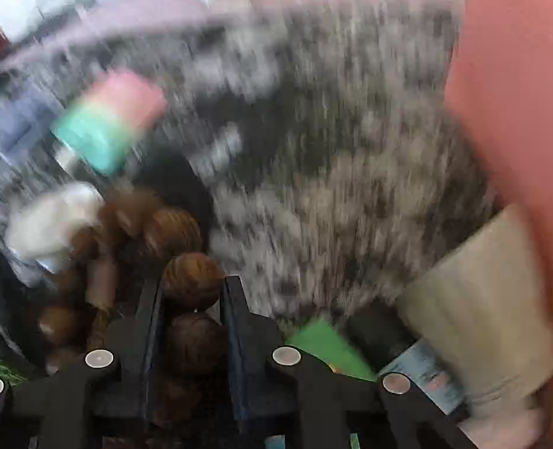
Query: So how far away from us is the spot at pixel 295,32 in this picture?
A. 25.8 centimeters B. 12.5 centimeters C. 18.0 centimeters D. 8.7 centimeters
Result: A
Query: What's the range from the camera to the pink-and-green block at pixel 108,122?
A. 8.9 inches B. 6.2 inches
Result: A
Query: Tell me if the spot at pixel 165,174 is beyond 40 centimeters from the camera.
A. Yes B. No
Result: B
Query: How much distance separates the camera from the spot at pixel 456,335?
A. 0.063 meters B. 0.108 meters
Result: B
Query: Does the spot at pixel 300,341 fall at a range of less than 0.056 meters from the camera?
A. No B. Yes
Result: A
